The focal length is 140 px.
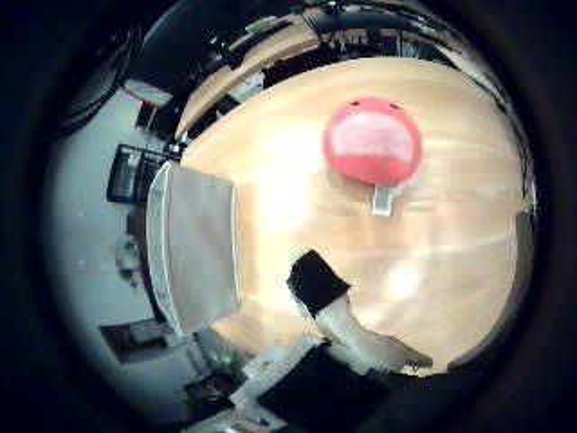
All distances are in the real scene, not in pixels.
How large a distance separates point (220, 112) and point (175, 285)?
2075 mm

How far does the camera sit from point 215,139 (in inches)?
15.47

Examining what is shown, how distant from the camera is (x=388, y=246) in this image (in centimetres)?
15.9

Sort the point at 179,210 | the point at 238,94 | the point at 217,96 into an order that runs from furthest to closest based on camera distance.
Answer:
the point at 238,94 → the point at 217,96 → the point at 179,210

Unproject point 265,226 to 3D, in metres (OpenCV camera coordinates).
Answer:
(-0.040, 0.027, 0.261)

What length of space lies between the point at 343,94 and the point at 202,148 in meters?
0.489

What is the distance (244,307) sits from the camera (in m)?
0.277

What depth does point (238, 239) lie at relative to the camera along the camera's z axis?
0.969ft

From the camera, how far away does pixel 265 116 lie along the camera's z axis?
28.9 cm

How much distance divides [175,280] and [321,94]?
448mm

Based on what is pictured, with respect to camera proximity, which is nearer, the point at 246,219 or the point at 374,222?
the point at 374,222

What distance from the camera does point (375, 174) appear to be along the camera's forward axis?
0.131 meters

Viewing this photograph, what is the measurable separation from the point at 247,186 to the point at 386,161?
26.0 centimetres

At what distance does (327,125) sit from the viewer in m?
0.147

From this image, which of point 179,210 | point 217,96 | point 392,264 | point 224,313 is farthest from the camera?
point 217,96

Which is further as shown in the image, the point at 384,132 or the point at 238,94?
the point at 238,94

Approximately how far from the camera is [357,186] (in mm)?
186

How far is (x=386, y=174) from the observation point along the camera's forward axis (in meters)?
0.125

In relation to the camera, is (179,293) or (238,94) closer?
(179,293)

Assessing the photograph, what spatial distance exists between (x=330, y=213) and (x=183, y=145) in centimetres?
231.2

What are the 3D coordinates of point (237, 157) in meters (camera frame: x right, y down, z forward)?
(-0.127, -0.141, 0.323)

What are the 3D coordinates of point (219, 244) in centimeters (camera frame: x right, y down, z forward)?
(-14.1, 6.6, 26.3)

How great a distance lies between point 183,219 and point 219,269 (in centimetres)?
12.6
